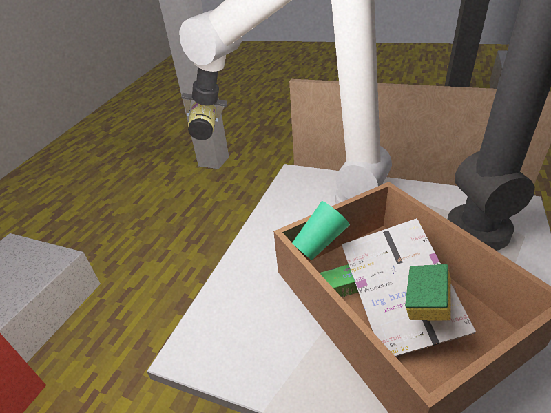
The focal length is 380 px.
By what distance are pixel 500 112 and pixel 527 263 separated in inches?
13.06

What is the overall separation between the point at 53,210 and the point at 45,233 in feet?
0.717

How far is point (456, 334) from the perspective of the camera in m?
0.618

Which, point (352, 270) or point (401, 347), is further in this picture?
point (352, 270)

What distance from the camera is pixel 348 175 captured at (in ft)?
2.940

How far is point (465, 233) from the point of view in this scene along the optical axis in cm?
70.3

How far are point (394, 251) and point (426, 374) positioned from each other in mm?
217

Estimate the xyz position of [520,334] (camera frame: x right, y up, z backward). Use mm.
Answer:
(346, -182, -533)

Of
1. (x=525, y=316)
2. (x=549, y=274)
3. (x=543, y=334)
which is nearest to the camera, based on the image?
(x=543, y=334)

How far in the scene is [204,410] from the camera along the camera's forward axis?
130.3 cm

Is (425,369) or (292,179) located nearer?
(425,369)

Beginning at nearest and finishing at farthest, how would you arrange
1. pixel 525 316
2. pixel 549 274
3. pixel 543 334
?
pixel 543 334 → pixel 525 316 → pixel 549 274

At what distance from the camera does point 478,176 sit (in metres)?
0.770

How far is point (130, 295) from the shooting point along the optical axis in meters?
1.742

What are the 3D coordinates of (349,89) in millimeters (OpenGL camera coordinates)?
(155, 246, -789)

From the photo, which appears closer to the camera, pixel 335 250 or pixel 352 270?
pixel 352 270

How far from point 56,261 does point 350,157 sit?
140.4 cm

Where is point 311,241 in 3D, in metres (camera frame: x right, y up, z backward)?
(0.067, -0.066, -0.699)

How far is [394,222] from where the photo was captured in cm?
86.9

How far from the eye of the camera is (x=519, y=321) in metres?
0.657

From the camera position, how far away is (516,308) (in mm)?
654

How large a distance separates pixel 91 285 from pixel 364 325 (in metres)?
1.562

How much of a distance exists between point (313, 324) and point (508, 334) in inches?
13.40
